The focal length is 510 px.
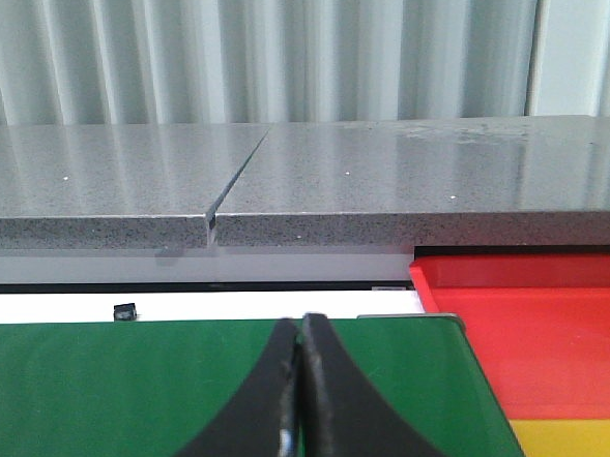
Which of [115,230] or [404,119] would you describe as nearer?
[115,230]

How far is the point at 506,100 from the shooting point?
107.3 cm

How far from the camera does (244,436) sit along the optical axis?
0.069m

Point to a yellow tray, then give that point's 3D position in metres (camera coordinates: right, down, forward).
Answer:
(583, 448), at (0.180, 0.142, 0.337)

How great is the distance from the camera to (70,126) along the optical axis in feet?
3.638

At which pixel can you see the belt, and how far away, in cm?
(95, 394), 31.4 cm

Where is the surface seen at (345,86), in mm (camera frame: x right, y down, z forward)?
(87, -307, 1094)

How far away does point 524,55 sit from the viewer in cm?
103.7

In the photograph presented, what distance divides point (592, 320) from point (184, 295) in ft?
1.369

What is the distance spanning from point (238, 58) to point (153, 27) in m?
0.182

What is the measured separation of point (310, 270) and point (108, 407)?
0.303m

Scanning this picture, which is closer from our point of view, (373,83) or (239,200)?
(239,200)

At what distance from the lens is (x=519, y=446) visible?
270 mm

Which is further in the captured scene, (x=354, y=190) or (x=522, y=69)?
(x=522, y=69)

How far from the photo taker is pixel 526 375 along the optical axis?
0.426 metres

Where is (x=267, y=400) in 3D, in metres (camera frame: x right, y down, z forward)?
(-0.006, 0.026, 0.079)

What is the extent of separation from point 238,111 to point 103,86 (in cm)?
29.9

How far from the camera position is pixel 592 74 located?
102.7 cm

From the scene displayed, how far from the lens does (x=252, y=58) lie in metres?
1.091

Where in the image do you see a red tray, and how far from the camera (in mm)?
(542, 322), 499 mm
